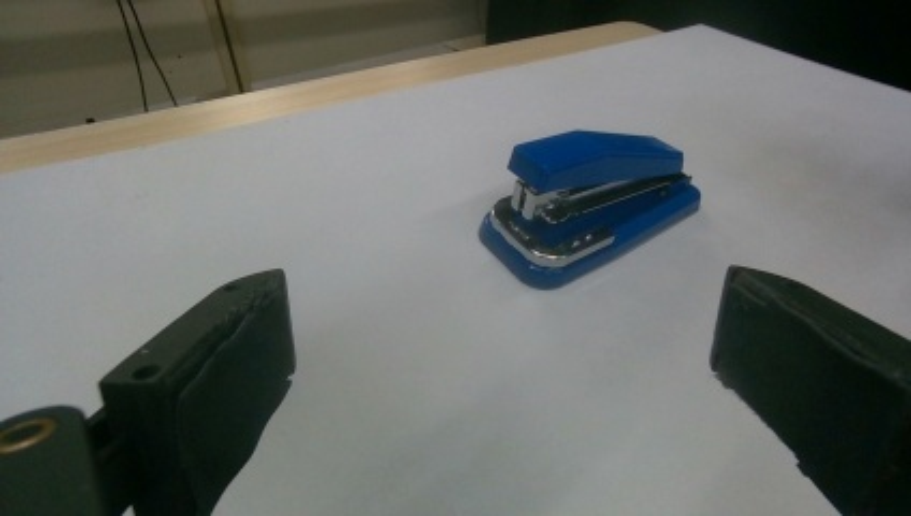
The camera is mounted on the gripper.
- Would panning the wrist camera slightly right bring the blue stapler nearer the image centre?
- Yes.
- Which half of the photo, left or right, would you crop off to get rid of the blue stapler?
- Right.
